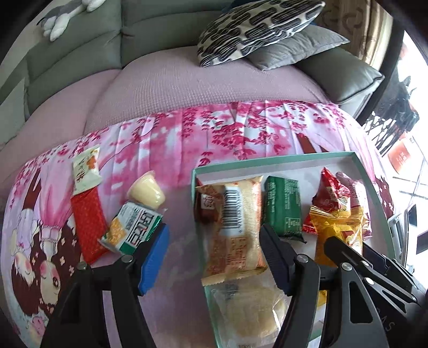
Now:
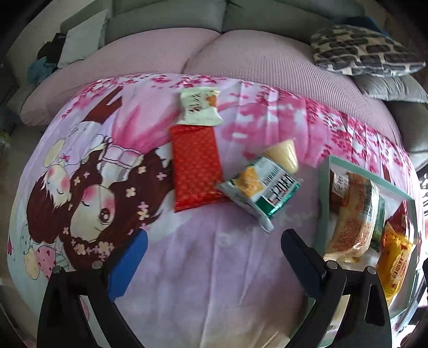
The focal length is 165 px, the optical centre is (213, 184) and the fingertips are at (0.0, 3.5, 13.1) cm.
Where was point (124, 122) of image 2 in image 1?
[45, 204]
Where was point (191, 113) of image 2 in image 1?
[78, 182]
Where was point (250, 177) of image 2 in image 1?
[115, 228]
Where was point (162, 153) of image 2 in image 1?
[71, 223]
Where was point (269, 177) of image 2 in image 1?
[130, 221]
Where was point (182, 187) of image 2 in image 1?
[84, 248]
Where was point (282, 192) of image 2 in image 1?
[142, 231]
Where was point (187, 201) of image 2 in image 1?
[90, 258]
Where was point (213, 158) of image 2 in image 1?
[98, 217]
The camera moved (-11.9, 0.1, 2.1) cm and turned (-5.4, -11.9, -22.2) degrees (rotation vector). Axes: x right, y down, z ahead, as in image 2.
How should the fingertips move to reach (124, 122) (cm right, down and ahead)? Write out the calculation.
Same point in image 1: (45, 204)
Lens distortion: too large to triangulate
Depth ≈ 22.1 cm
Right of the camera ≈ -14.2 cm
Down from the camera ≈ -9.9 cm
Offset = (right, down, depth) - fingertips = (-14.2, -9.9, 22.1) - (0.0, 3.5, 13.1) = (-14.2, -13.4, 9.0) cm
Between the fingers? no
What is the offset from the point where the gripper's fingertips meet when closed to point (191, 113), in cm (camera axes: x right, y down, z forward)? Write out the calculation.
Same point in image 1: (78, 182)
Lens distortion: too large to triangulate
Depth ≈ 20.9 cm
Right of the camera ≈ -3.0 cm
Down from the camera ≈ -9.6 cm
Offset = (right, down, depth) - fingertips = (-3.0, -9.6, 20.9) - (0.0, 3.5, 13.1) = (-3.0, -13.1, 7.8) cm
Between the fingers? no
